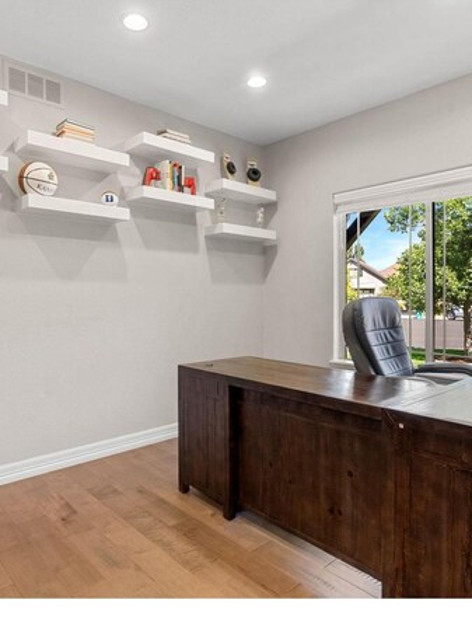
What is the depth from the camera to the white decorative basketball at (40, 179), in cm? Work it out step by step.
Edges: (17, 179), (58, 179)
True size across the view ~ 26.0 cm
Size in pixels = 58 - 17 = 41 px
Focal length ~ 450 px
Depth = focal length * true size / size in pixels = 450 * 26.0 / 41 = 285.4 cm
